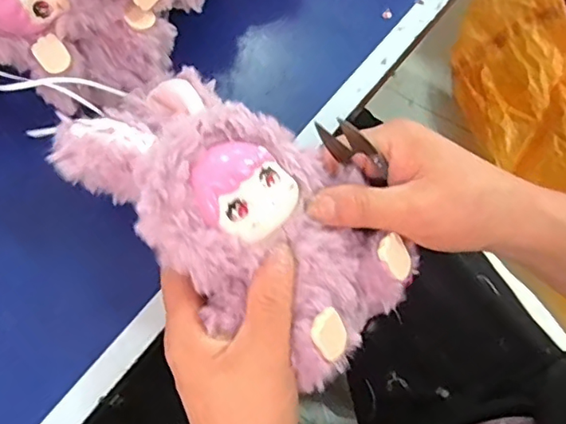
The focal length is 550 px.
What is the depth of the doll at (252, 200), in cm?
30.7
